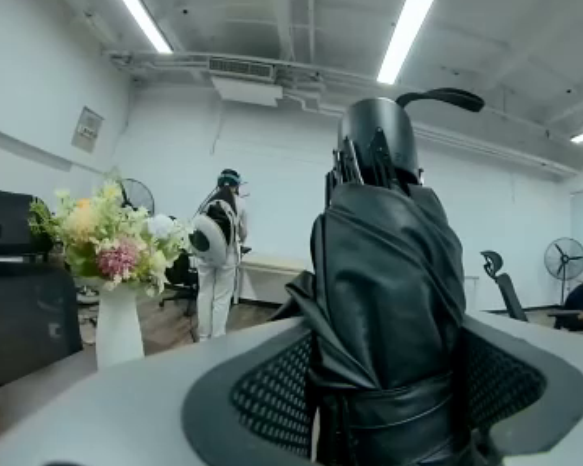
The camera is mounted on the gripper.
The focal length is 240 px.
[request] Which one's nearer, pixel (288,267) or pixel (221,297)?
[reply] pixel (221,297)
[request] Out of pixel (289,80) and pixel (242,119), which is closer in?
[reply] pixel (289,80)
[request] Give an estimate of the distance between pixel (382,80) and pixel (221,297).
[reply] 8.4 feet
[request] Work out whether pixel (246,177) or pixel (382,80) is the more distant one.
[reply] pixel (246,177)
